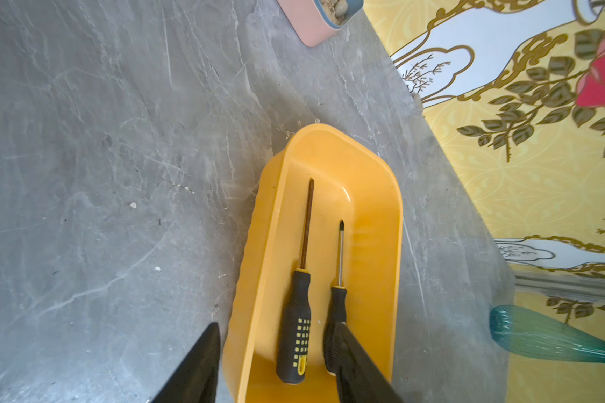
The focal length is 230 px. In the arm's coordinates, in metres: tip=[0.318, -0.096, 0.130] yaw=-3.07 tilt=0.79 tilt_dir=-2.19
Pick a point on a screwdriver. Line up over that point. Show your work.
Screwdriver: pixel (296, 316)
Going straight down, the gripper lands at: (194, 282)
Offset right in the image ≈ 0.095 m
Offset up in the image ≈ -0.038 m
Image right, in the arm's axes = (cos(yaw), sin(yaw)) = (cos(-3.07), sin(-3.07)) = (-0.997, -0.072)
Image up, in the arm's axes = (-sin(yaw), cos(yaw)) = (0.072, -0.997)
Move = offset right × image right + offset up × image up = 0.095 × (-0.997, -0.072) + (-0.038) × (0.072, -0.997) = (-0.097, 0.031) m
New position = tip + move = (0.318, -0.096) + (-0.097, 0.031) = (0.221, -0.065) m
Distance to move = √((-0.097)² + 0.031²) = 0.102 m
Lined up already (within 0.02 m)? 0.102 ≥ 0.02, so no
